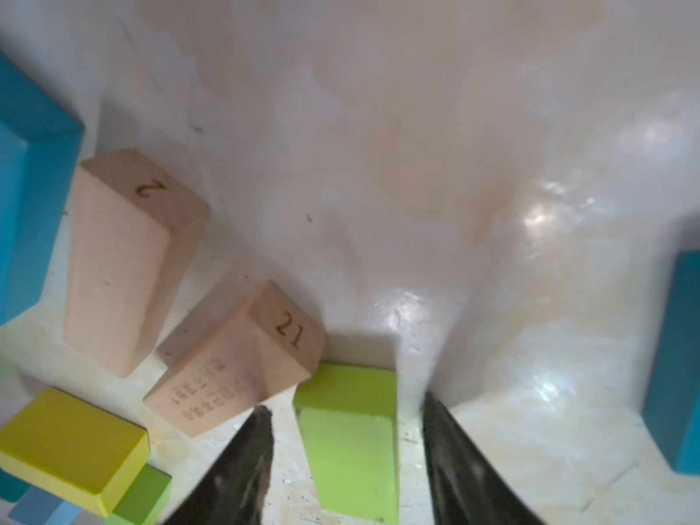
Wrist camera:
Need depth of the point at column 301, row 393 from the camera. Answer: 9 centimetres
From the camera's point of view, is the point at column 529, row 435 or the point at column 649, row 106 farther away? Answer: the point at column 529, row 435
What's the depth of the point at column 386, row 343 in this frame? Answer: 9 centimetres
